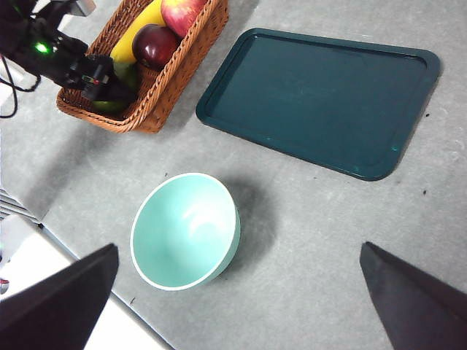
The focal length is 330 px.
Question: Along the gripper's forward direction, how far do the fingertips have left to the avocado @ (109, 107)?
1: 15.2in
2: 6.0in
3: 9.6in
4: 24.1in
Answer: 1

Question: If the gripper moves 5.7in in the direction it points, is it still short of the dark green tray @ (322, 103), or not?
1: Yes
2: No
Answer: 1

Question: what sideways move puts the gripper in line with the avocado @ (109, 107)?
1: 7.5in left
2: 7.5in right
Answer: 1

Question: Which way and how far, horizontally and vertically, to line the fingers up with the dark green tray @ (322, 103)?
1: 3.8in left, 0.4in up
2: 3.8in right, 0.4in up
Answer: 2

